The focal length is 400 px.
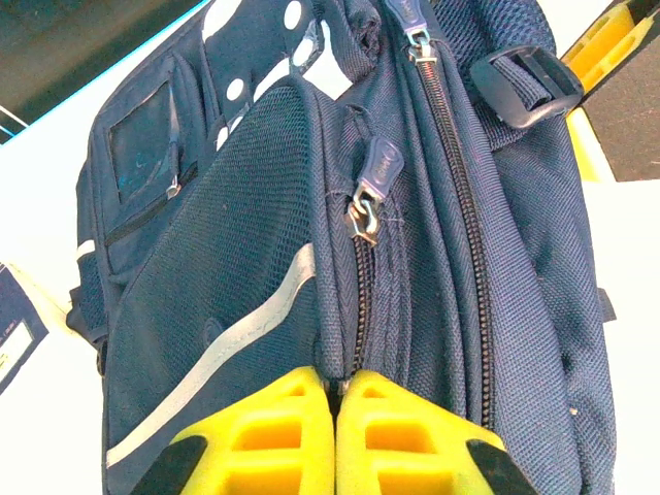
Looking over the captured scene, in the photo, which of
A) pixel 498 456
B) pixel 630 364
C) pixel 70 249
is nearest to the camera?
pixel 498 456

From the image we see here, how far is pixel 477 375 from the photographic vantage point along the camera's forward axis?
9.5 centimetres

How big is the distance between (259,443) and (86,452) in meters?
0.338

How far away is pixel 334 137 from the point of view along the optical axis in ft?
0.359

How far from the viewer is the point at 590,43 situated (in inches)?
6.81

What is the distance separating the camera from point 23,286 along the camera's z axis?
1.183 ft

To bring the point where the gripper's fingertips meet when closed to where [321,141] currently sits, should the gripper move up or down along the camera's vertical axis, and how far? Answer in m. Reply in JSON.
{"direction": "up", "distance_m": 0.062}

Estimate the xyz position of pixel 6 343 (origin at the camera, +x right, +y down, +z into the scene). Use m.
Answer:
(-0.274, 0.082, 0.336)

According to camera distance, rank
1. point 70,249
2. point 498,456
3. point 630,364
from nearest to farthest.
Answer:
point 498,456 → point 630,364 → point 70,249

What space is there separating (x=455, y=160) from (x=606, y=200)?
28.1 centimetres

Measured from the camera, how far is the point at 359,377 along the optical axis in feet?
0.276

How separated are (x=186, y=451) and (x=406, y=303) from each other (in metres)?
0.064

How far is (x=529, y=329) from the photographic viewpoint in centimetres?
10.3

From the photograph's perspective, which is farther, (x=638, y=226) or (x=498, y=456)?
(x=638, y=226)

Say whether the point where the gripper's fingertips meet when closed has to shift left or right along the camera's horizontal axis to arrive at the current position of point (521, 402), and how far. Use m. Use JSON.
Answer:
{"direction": "right", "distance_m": 0.045}

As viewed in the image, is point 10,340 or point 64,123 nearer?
point 10,340

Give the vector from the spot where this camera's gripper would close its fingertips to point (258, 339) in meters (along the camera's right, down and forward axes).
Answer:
(-0.023, -0.007, 0.026)

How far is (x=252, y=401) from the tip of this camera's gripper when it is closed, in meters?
0.025

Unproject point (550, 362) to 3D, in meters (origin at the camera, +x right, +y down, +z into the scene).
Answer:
(0.057, 0.030, 0.103)

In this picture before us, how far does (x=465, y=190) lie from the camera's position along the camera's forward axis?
0.354ft

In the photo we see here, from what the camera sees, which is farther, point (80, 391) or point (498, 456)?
point (80, 391)

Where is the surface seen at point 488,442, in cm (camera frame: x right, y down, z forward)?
(2.4, 3.0, 6.1)

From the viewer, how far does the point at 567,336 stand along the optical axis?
114 mm

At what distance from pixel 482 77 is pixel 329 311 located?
9.5 centimetres

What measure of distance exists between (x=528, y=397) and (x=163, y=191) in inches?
10.42

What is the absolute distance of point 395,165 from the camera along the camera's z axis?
0.362ft

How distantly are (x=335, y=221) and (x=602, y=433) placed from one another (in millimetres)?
94
